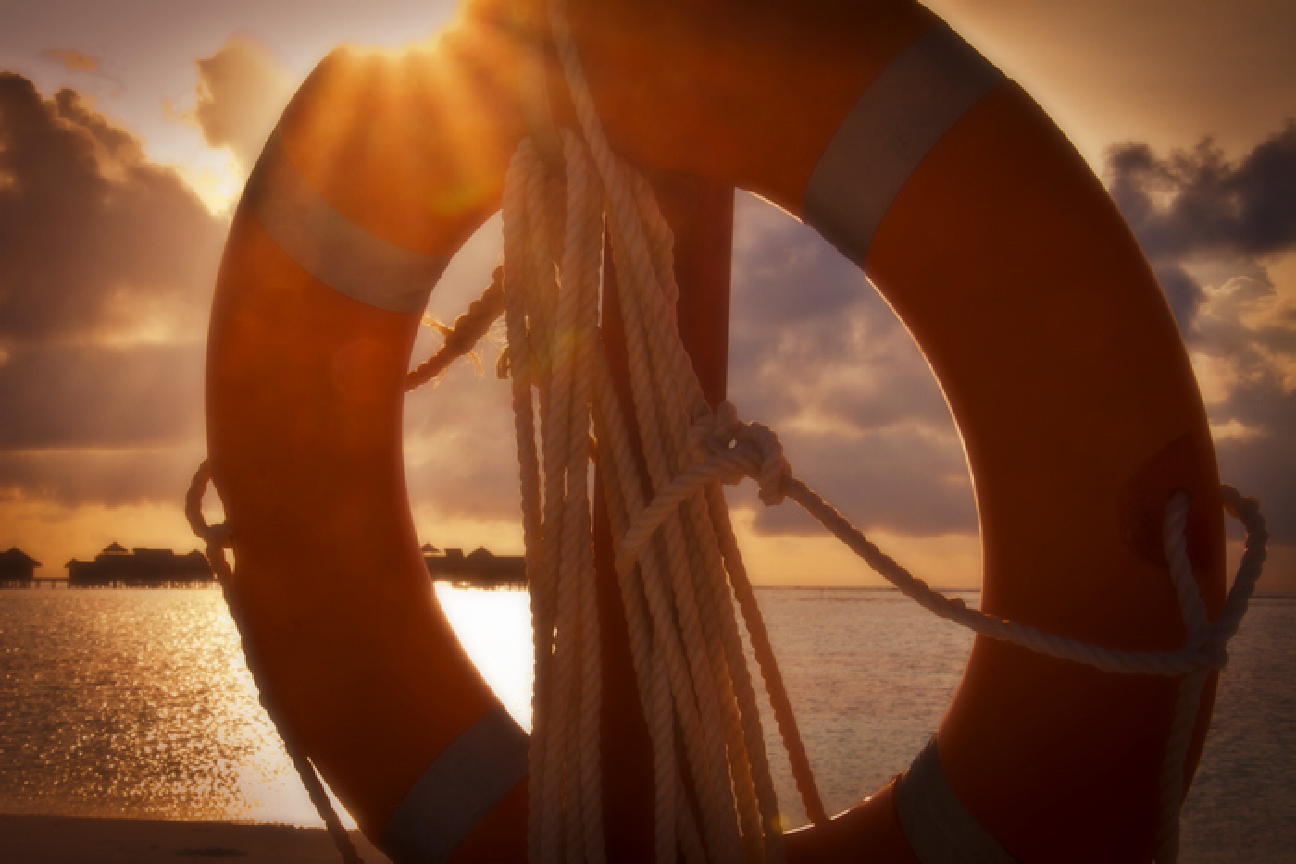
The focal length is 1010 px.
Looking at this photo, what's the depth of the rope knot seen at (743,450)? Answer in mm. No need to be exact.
665 mm
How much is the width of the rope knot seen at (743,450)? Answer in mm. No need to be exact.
45 mm
